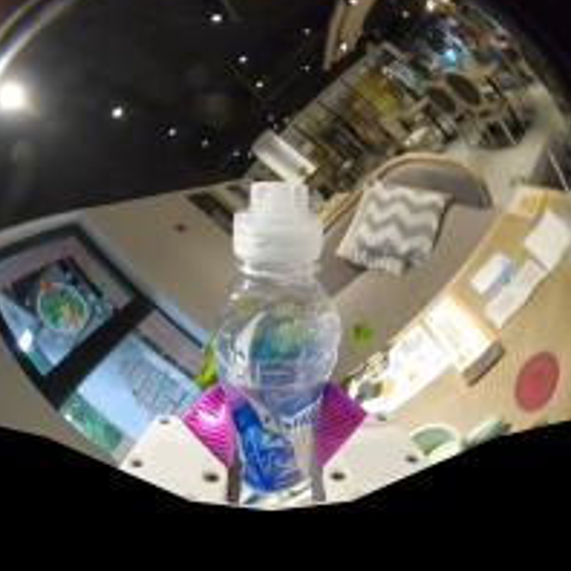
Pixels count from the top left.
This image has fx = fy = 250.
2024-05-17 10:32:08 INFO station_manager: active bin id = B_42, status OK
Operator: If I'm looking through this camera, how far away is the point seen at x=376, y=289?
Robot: approximately 3.8 feet
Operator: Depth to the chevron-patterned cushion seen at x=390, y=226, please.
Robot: approximately 3.5 feet
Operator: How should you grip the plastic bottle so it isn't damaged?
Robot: Gently, without crushing its thin sides.
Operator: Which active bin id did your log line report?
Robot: The log line reported the active bin id as B_42.
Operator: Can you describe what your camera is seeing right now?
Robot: I see a clear plastic bottle held between the gripper's pink fingers, with a sofa, a patterned cushion, a wooden table with assorted items, and a dark ceiling with small lights behind it.
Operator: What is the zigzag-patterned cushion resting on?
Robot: The zigzag-patterned cushion is on the sofa.
